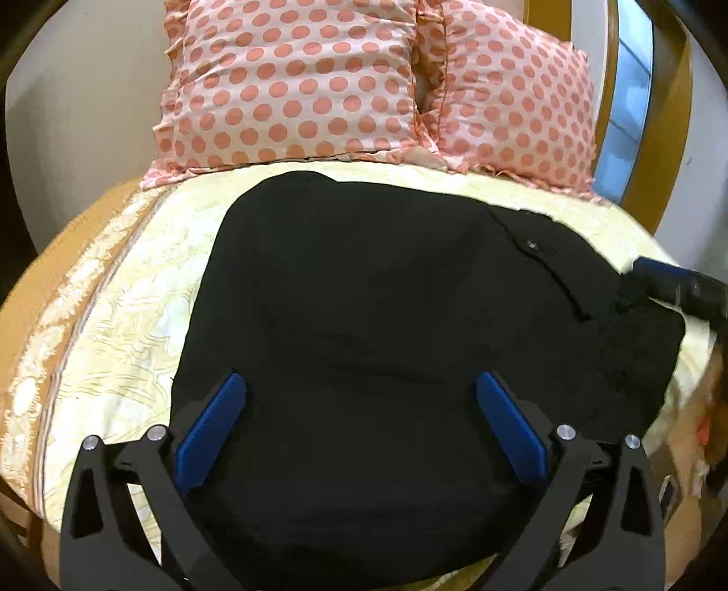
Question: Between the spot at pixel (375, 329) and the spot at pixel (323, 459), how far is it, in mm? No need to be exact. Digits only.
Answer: 62

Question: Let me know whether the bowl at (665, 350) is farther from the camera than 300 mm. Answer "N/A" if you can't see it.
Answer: N/A

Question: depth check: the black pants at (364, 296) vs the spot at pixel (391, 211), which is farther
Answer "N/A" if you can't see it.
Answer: spot at pixel (391, 211)

